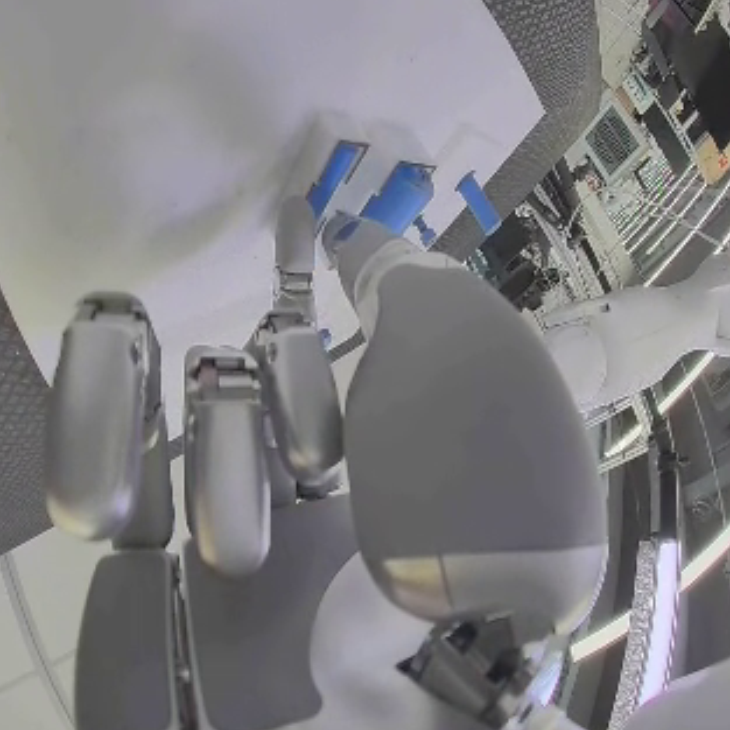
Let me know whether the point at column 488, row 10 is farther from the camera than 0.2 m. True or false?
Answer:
false
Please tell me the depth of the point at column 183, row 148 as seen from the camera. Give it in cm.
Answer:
7.7 cm
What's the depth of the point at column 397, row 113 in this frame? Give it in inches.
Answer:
5.0 in
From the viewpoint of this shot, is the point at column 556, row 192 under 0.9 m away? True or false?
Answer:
true
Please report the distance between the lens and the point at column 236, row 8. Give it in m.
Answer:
0.053 m
